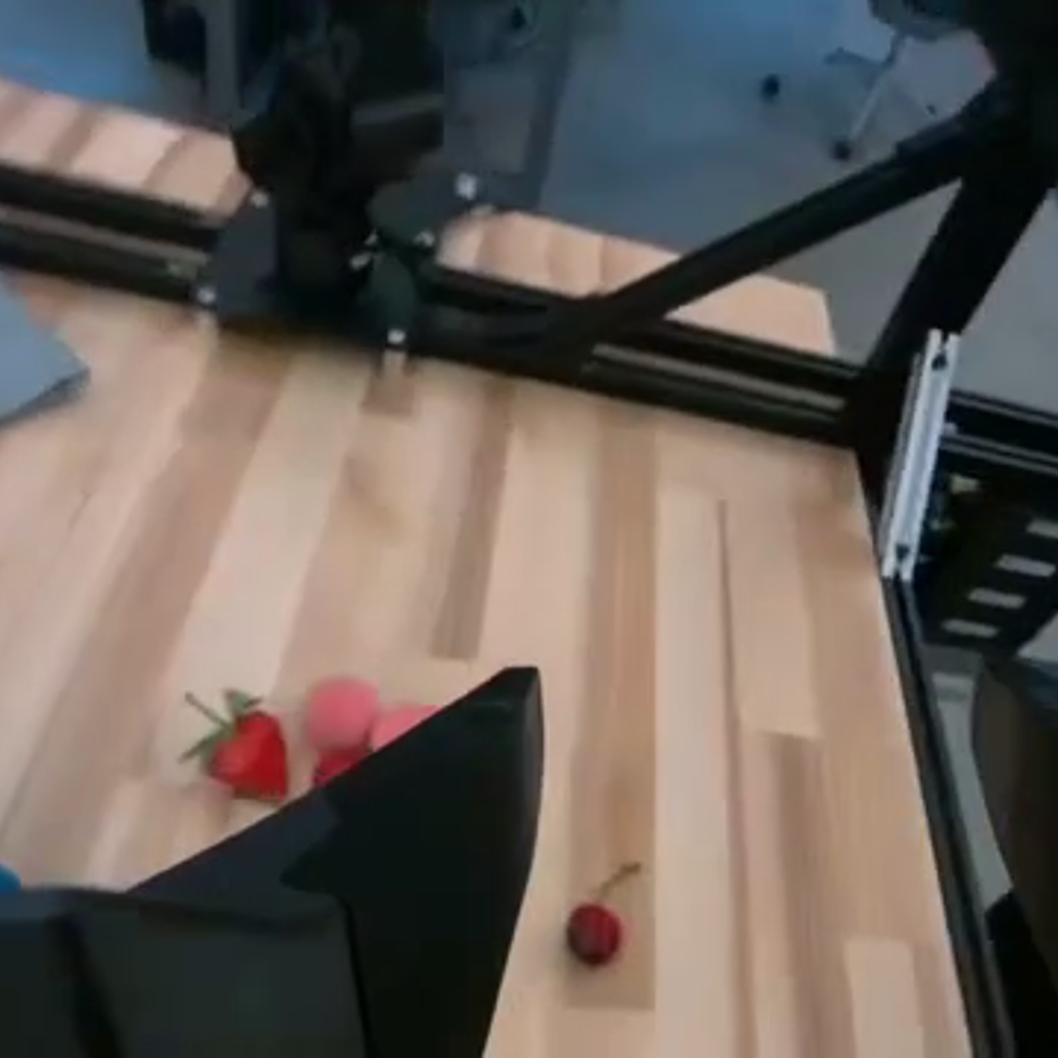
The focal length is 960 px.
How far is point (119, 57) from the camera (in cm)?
219.6
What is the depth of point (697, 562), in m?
0.544
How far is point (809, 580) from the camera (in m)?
0.561
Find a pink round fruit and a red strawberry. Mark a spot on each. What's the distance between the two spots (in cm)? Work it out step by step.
Pink round fruit: at (345, 700), depth ≈ 40.2 cm
Red strawberry: at (239, 750), depth ≈ 37.4 cm
Offset in the image plane ≈ 3.6 cm
Depth offset = 40.2 - 37.4 = 2.8 cm
Straight-line distance = √(offset in the image plane² + depth offset²) = √(3.6² + 2.8²) = 4.6 cm
